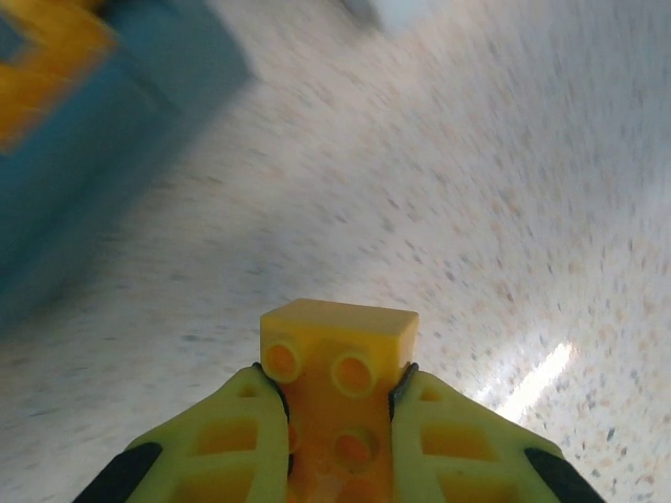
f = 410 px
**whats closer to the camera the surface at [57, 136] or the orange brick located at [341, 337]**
the orange brick located at [341, 337]

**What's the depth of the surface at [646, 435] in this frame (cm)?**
17.3 cm

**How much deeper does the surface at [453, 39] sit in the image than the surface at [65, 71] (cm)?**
2.6 cm

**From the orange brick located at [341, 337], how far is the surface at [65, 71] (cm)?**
15.6 cm

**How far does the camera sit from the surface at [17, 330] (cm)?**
17.3 cm

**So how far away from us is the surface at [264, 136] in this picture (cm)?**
17.9 cm

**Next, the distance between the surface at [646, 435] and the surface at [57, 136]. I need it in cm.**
24.9 cm

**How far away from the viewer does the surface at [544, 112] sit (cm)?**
18.1 cm

